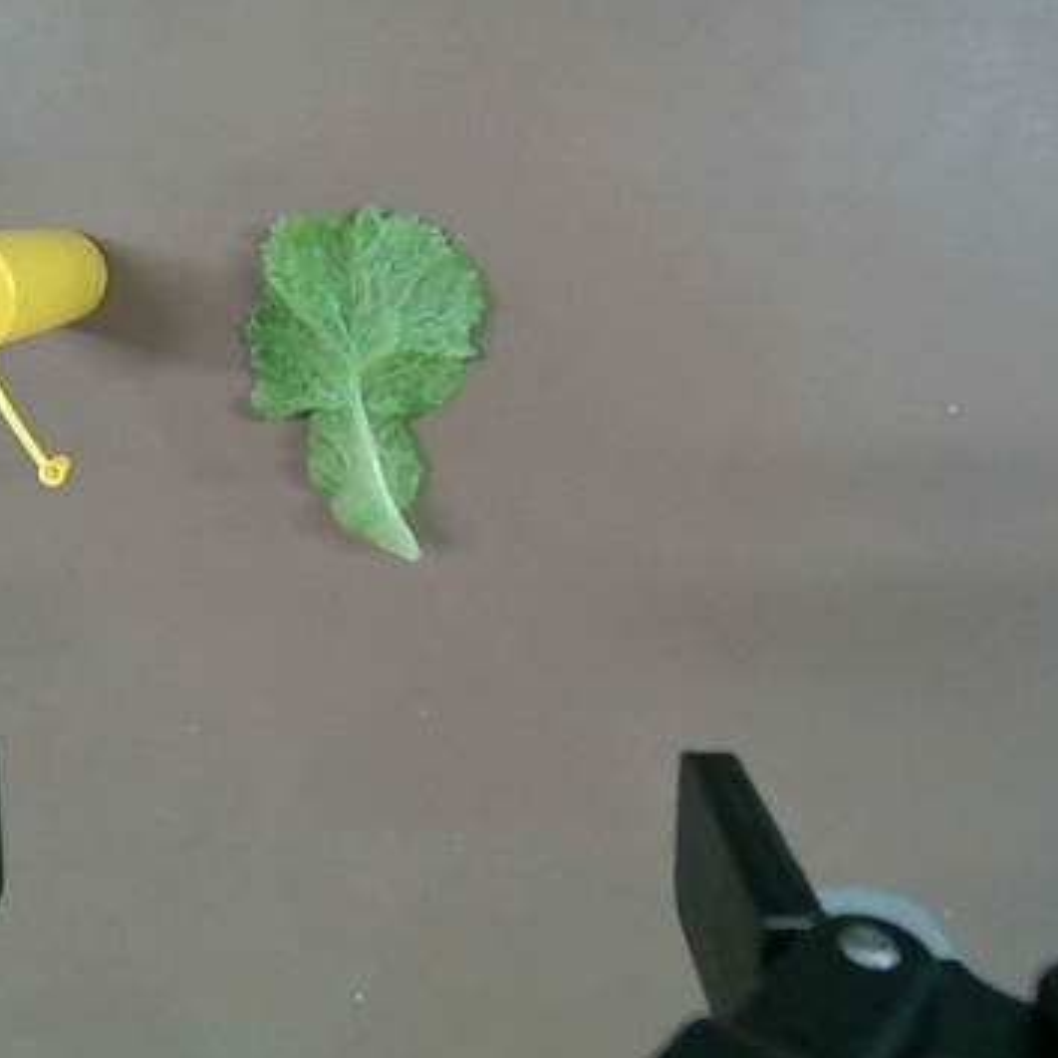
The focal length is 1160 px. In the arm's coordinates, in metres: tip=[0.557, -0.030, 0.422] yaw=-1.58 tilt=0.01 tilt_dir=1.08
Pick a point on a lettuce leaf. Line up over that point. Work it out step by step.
Lettuce leaf: pixel (363, 333)
Where the gripper would land: (401, 385)
Error right in the picture ≈ -0.017 m
Error up in the picture ≈ 0.027 m
Picture right, in the arm's axes = (cos(yaw), sin(yaw)) = (cos(-1.58), sin(-1.58)) = (-0.009, -1.000)
Picture up, in the arm's axes = (-sin(yaw), cos(yaw)) = (1.000, -0.009)
Move = error right × picture right + error up × picture up = -0.017 × (-0.009, -1.000) + 0.027 × (1.000, -0.009) = (0.027, 0.017) m
New position = tip + move = (0.557, -0.030) + (0.027, 0.017) = (0.584, -0.013) m
Distance to move = √(0.027² + 0.017²) = 0.032 m
Lined up before moving (within 0.02 m)? 0.032 ≥ 0.02, so no
